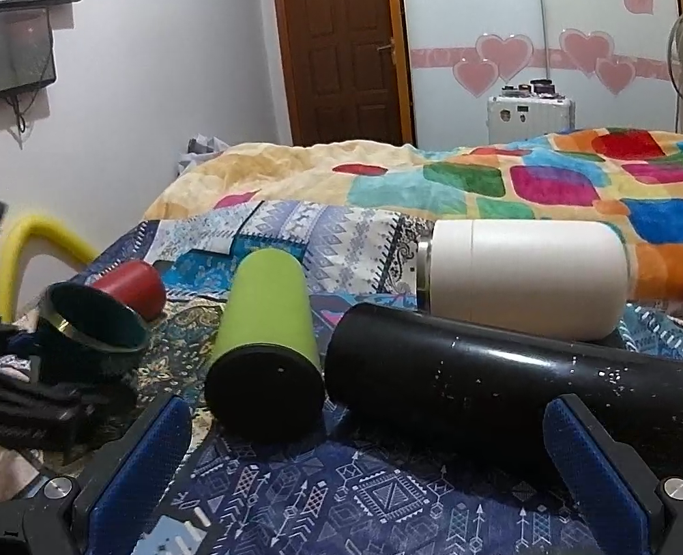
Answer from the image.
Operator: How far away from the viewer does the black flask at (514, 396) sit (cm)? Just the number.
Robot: 16.3
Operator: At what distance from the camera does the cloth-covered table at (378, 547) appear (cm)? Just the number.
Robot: 15.7
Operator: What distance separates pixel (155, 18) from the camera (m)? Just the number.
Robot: 1.574
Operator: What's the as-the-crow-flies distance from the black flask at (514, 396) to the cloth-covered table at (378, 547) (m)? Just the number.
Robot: 0.089
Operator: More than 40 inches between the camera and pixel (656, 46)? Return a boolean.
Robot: True
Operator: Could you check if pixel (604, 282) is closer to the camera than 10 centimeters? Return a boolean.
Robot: False
